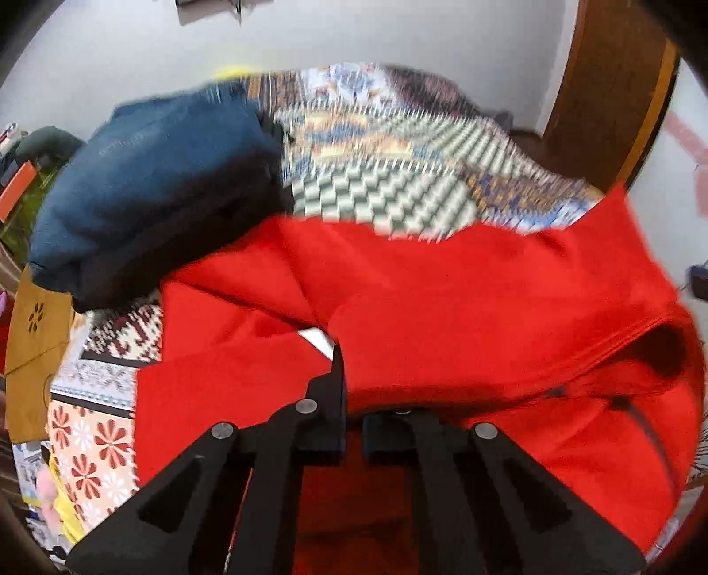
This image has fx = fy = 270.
camera distance: the surface at (298, 442) less than the surface at (362, 497)? Yes.
Can you tell how far the surface at (337, 416) is from the camera? 74 millimetres.
Camera distance of the surface at (206, 264)? Around 189 millimetres.
Guess how far the surface at (160, 297) is from the lens. Roughly 211 millimetres from the viewpoint.
